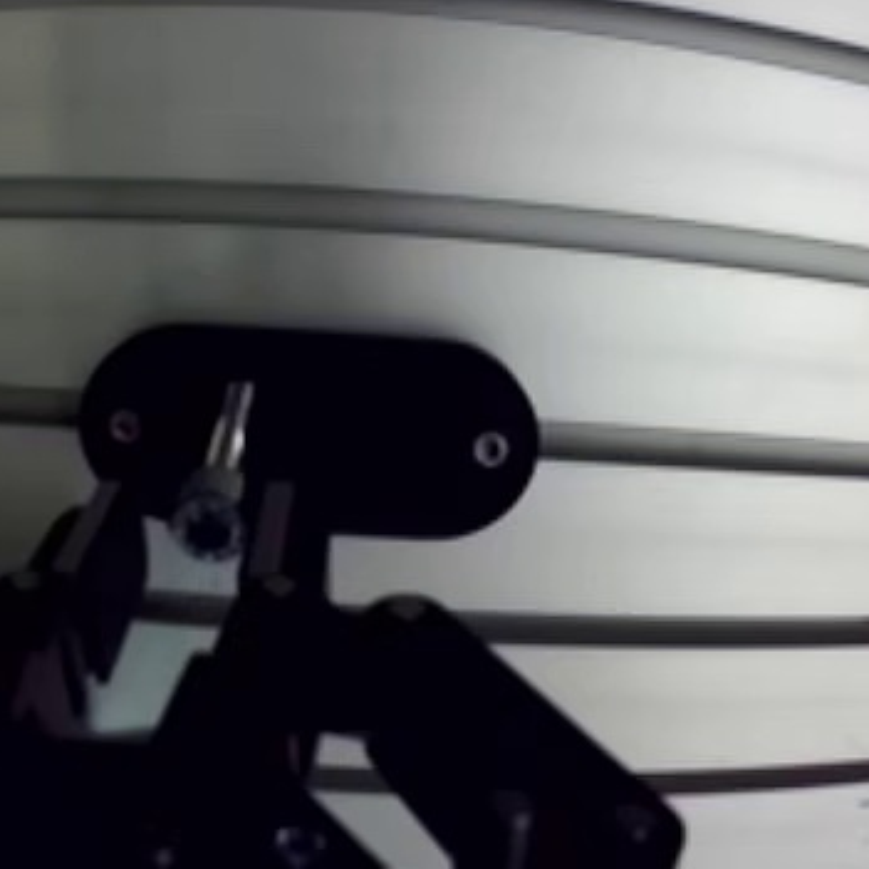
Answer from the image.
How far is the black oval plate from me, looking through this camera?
8.3 inches

